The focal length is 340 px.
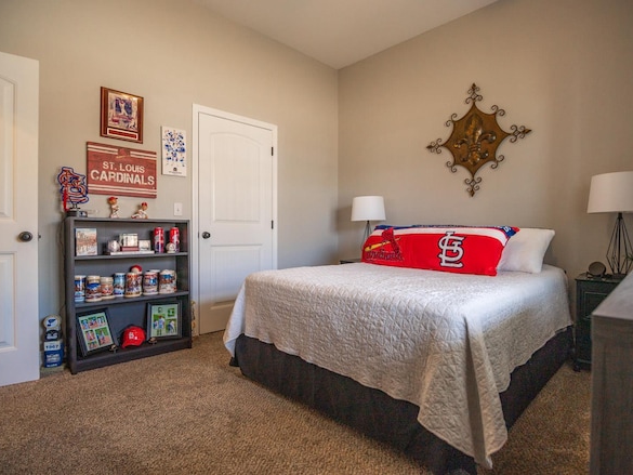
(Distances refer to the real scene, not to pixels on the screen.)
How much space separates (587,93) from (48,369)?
4190 mm

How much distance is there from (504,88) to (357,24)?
147cm

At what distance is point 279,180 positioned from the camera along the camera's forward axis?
3.68 meters

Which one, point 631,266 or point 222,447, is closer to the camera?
point 222,447

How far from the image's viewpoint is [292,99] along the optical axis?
377 centimetres

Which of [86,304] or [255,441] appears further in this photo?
[86,304]

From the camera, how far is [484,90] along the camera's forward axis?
3.00 metres

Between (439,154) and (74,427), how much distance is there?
131 inches

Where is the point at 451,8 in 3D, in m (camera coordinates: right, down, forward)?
(1.19, -2.02, 3.00)

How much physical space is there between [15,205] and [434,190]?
3.25 m

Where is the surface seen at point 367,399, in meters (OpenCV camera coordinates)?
(0.22, 0.70, 1.48)

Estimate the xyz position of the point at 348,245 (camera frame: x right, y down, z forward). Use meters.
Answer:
(0.40, 0.09, 4.12)

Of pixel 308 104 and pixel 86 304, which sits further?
pixel 308 104

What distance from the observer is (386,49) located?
3700 millimetres

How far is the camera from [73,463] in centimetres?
135

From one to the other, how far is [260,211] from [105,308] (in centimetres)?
159

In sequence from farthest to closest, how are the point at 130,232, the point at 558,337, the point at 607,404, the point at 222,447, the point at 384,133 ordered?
the point at 384,133 > the point at 130,232 > the point at 558,337 > the point at 222,447 > the point at 607,404

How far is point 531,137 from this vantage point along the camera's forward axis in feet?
8.93

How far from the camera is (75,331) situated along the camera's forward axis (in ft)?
7.33

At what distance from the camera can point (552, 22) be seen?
262cm

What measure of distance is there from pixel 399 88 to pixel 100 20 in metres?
2.69

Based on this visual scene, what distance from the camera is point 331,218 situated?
4.22 meters

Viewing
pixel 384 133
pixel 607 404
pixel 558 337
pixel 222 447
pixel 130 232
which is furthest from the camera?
pixel 384 133
